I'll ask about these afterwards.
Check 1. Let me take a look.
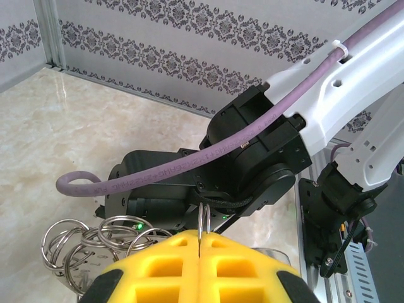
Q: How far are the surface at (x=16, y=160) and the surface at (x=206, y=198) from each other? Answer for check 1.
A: 0.424m
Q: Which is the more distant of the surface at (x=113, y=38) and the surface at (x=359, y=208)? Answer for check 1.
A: the surface at (x=113, y=38)
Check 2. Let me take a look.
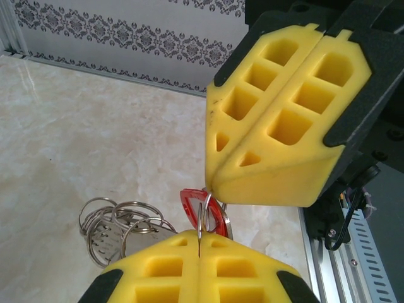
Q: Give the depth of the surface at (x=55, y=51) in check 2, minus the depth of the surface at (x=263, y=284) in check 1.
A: 0.623m
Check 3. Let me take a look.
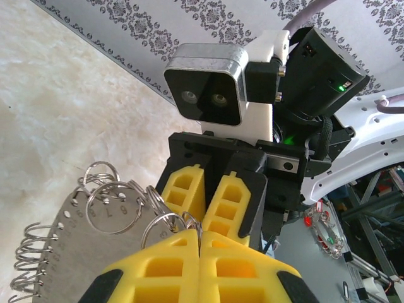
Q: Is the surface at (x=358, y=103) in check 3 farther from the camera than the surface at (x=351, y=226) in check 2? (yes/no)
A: no
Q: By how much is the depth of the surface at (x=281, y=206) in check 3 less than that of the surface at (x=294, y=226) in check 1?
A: 0.291m
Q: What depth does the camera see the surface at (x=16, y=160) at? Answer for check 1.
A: 0.447m
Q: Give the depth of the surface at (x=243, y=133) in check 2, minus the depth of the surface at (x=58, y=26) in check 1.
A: -0.611m
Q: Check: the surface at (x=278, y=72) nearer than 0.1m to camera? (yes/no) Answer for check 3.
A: no
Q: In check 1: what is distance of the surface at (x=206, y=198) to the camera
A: 0.190m
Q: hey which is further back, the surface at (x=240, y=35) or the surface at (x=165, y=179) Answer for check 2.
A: the surface at (x=240, y=35)
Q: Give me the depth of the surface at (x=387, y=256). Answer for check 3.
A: 3.257m
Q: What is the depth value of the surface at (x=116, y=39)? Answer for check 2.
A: 0.634m
